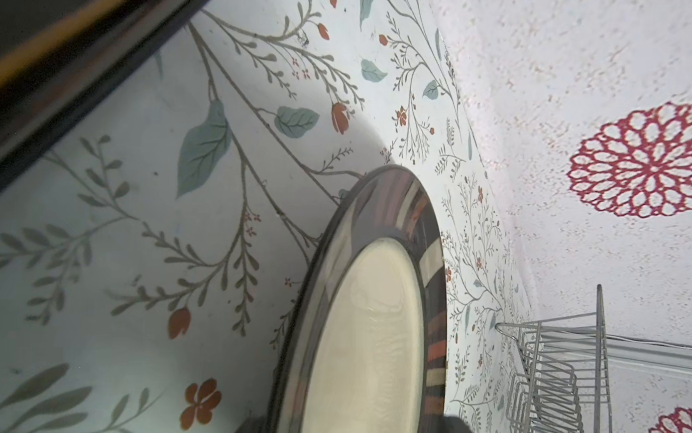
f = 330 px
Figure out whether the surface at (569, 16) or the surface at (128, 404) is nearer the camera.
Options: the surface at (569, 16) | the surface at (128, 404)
the surface at (128, 404)
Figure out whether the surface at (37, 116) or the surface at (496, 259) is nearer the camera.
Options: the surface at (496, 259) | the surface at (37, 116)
the surface at (37, 116)
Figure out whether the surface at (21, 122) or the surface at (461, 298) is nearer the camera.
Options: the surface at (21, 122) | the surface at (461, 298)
the surface at (21, 122)
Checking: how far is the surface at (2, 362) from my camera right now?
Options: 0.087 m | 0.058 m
0.087 m
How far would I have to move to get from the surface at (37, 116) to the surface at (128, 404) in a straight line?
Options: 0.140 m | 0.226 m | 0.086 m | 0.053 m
0.086 m
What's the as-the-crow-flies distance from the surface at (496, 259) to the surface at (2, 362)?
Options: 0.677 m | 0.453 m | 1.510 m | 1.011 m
0.453 m
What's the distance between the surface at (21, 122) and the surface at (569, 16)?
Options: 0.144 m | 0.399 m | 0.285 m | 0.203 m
0.399 m
